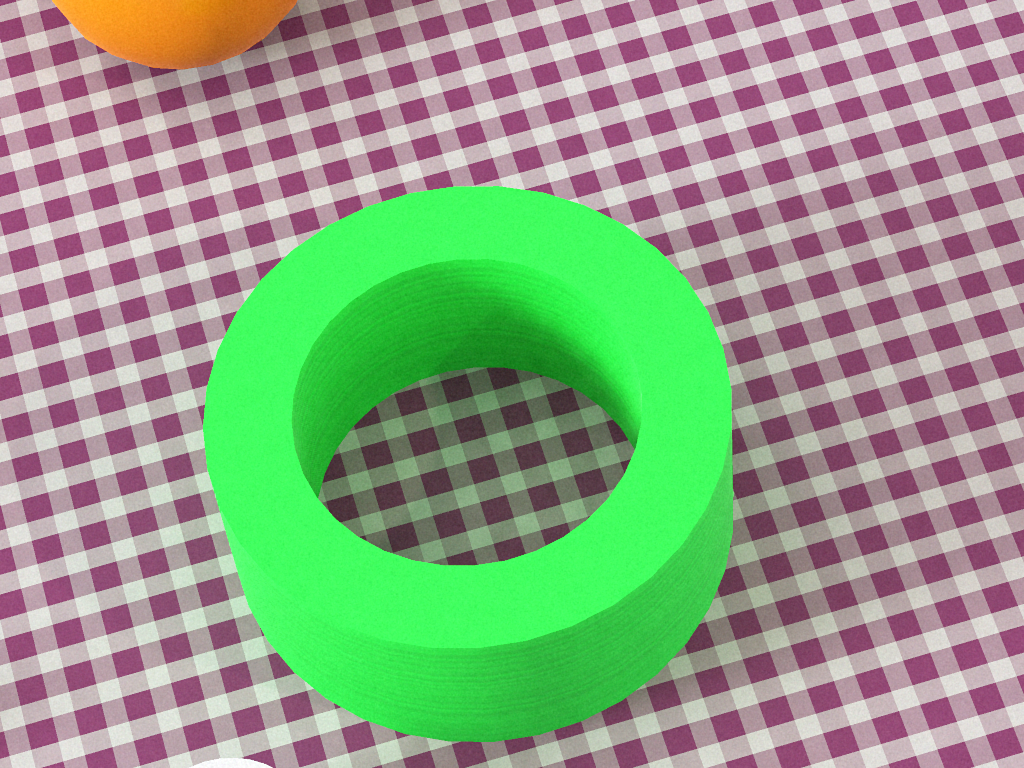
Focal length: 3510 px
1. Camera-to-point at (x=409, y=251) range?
778 millimetres
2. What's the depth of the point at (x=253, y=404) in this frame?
761 millimetres
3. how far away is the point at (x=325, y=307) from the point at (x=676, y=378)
80 millimetres
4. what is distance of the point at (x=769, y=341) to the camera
816 millimetres
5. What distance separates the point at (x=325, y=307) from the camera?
772 millimetres
